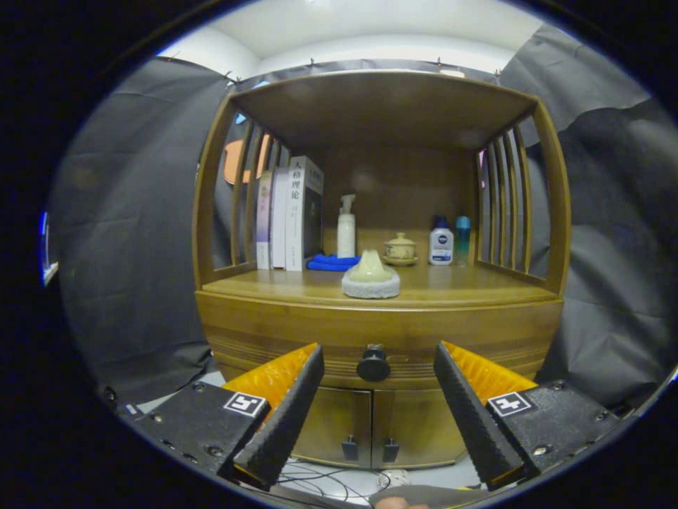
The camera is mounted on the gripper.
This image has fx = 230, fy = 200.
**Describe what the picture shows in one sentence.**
A two-fingered gripper points toward a wooden cabinet whose open shelf holds books, bottles, a blue cloth, a small lidded pot and a brush-like object with a pale handle.

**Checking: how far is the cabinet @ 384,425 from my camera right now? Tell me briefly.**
About 250 millimeters from the camera.

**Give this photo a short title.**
Gripper facing a wooden cabinet

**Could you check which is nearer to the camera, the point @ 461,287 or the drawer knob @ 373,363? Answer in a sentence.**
Pretty sure it's the drawer knob.

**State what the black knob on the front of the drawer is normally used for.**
It is used for pulling the drawer open and pushing it closed.

